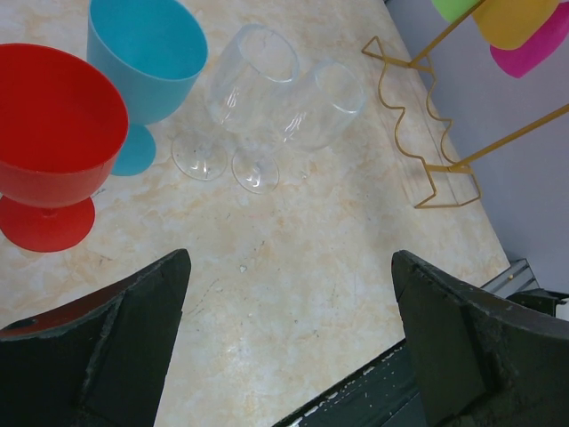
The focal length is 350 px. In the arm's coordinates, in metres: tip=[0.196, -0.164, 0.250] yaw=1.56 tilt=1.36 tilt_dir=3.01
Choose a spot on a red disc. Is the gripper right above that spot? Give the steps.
Red disc: pixel (38, 230)
Going straight down, the gripper lands at: (169, 327)
Error right in the picture: about -0.127 m
Error up in the picture: about 0.071 m
Picture right, in the arm's axes = (cos(yaw), sin(yaw)) = (cos(1.56), sin(1.56)) = (0.011, 1.000)
Picture up, in the arm's axes = (-sin(yaw), cos(yaw)) = (-1.000, 0.011)
Move = error right * picture right + error up * picture up = -0.127 * (0.011, 1.000) + 0.071 * (-1.000, 0.011) = (-0.072, -0.126) m
New position = tip + move = (0.196, -0.164) + (-0.072, -0.126) = (0.124, -0.290) m
Length of the move = sqrt((-0.072)^2 + (-0.126)^2) = 0.145 m
Lined up (within 0.02 m)? 0.145 >= 0.02, so no
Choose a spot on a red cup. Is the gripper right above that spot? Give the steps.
Red cup: pixel (64, 117)
Going straight down, the gripper lands at: (169, 327)
Error right in the picture: about -0.116 m
Error up in the picture: about 0.113 m
Picture right, in the arm's axes = (cos(yaw), sin(yaw)) = (cos(1.56), sin(1.56)) = (0.011, 1.000)
Picture up, in the arm's axes = (-sin(yaw), cos(yaw)) = (-1.000, 0.011)
Move = error right * picture right + error up * picture up = -0.116 * (0.011, 1.000) + 0.113 * (-1.000, 0.011) = (-0.114, -0.115) m
New position = tip + move = (0.196, -0.164) + (-0.114, -0.115) = (0.082, -0.279) m
Length of the move = sqrt((-0.114)^2 + (-0.115)^2) = 0.162 m
Lined up (within 0.02 m)? 0.162 >= 0.02, so no
